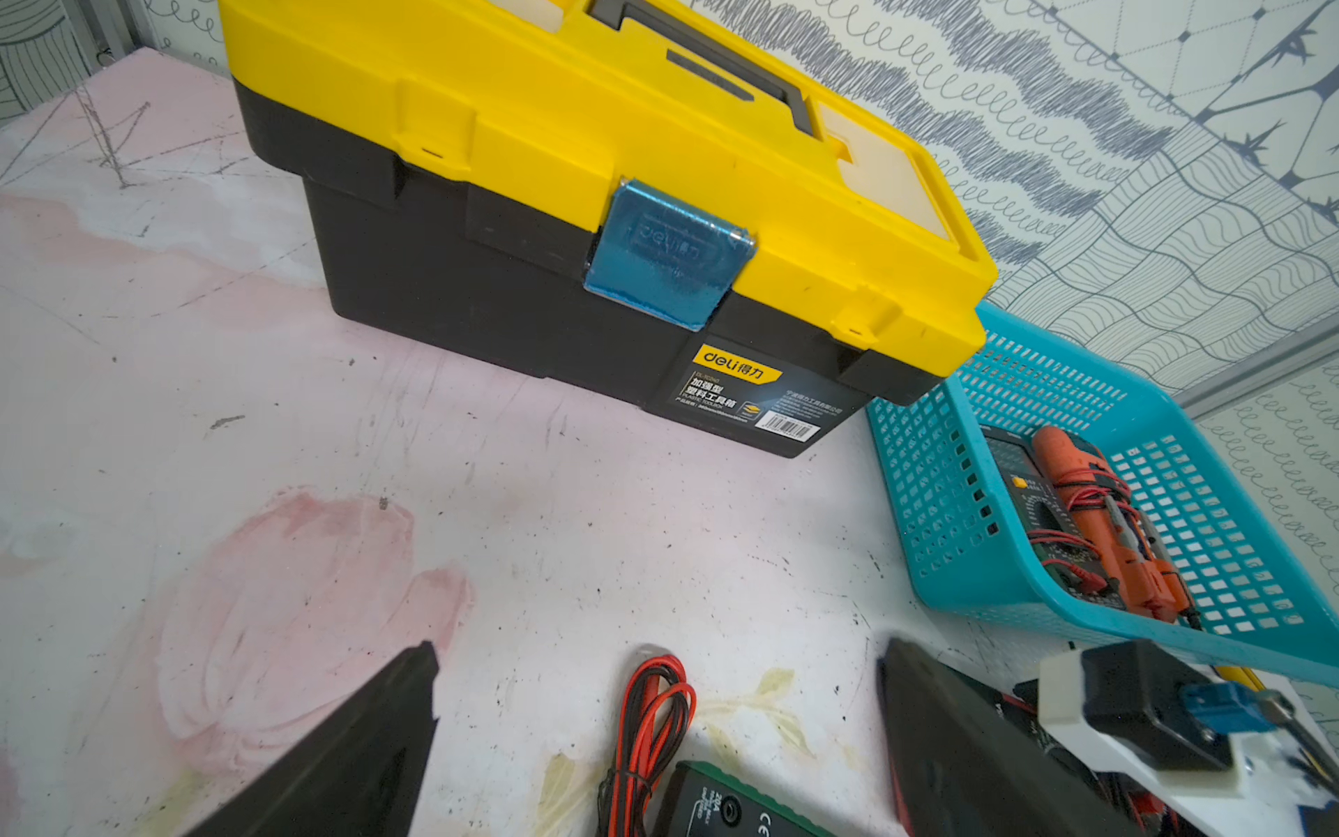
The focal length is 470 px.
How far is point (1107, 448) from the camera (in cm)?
48.7
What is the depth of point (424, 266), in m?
0.243
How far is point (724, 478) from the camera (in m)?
0.332
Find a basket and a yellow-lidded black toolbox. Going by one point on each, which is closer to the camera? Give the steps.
Basket: pixel (1034, 381), depth ≈ 45.6 cm
Yellow-lidded black toolbox: pixel (602, 204), depth ≈ 19.8 cm
Depths: 19.8 < 45.6
Closer to the camera: yellow-lidded black toolbox
